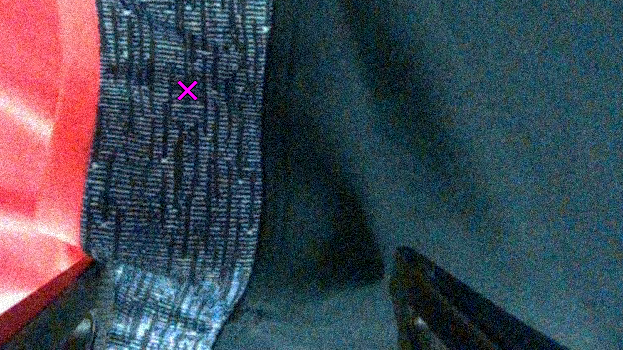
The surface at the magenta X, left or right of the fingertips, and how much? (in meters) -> 0.015 m to the left
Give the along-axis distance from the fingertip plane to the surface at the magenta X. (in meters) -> 0.019 m
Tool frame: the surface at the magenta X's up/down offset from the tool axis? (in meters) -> 0.038 m up
